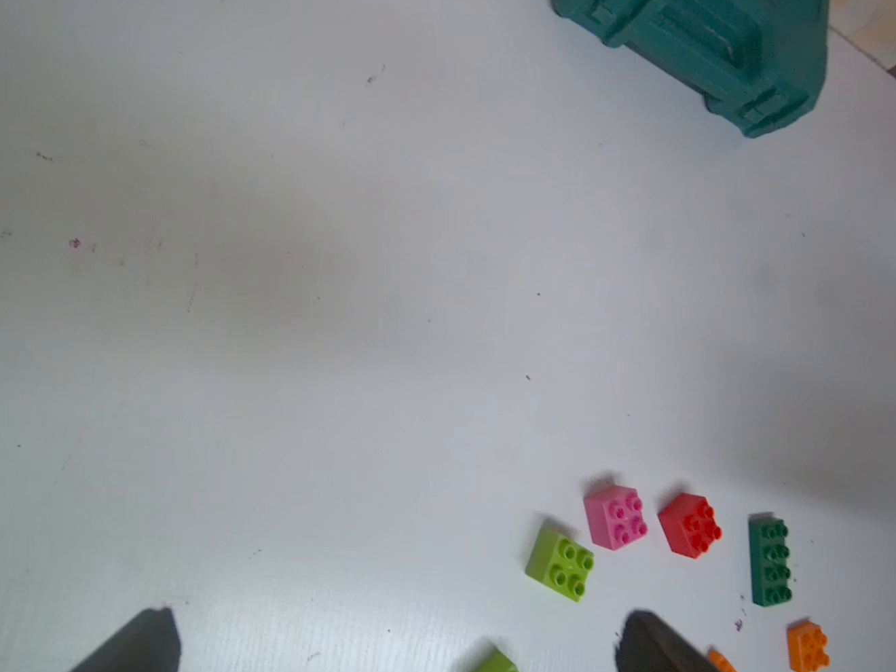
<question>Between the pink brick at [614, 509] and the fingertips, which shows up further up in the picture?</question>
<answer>The pink brick at [614, 509] is further up in the picture.</answer>
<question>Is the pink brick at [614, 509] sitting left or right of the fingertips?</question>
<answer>Right!</answer>
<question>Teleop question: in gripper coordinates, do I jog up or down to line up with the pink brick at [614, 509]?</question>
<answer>The gripper should go down.</answer>
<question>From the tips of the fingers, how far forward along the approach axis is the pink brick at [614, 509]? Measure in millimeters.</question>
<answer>The pink brick at [614, 509]: 170 mm.</answer>
